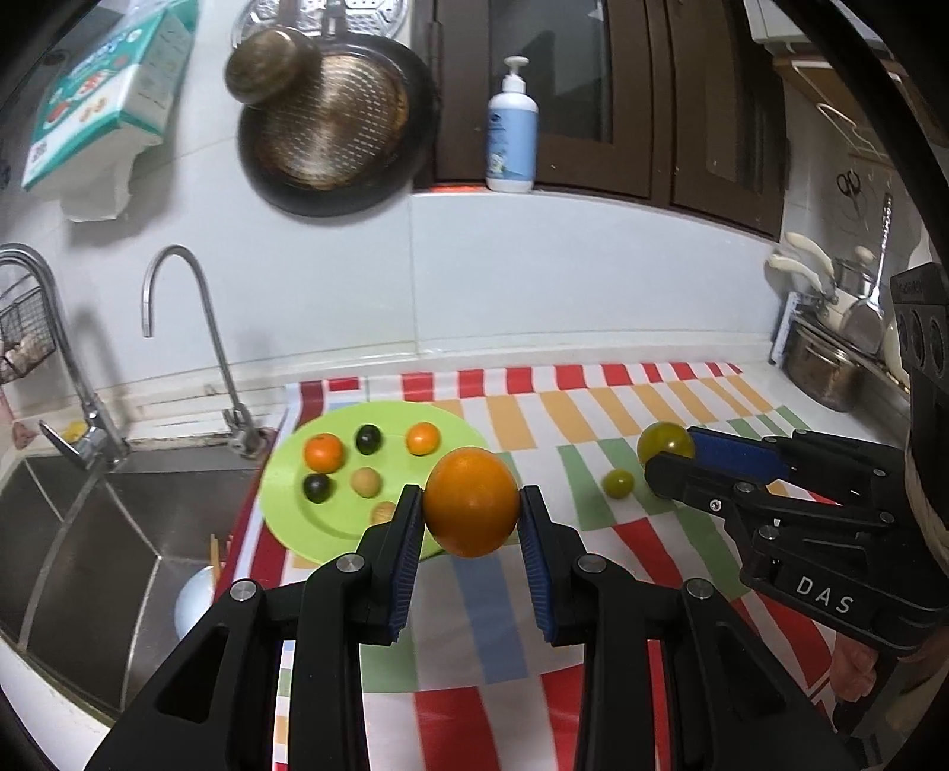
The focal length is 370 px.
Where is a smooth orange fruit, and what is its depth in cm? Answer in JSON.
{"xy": [469, 499], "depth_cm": 11.0}
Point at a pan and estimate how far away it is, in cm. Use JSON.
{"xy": [344, 137], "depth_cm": 27.8}
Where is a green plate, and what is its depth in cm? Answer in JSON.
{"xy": [324, 531], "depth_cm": 27.1}
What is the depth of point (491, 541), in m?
0.113
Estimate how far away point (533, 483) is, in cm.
33.9
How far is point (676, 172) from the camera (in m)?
0.441
